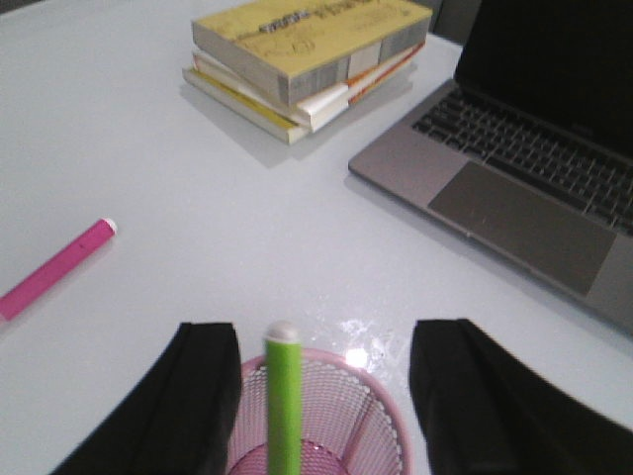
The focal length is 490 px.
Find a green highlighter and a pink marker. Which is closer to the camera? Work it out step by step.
Green highlighter: pixel (289, 442), depth: about 20.7 cm
Pink marker: pixel (71, 256), depth: about 34.6 cm
Compare the depths: 20.7 < 34.6
Closer: green highlighter
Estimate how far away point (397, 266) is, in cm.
38.3
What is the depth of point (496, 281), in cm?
38.1
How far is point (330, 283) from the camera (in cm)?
36.7
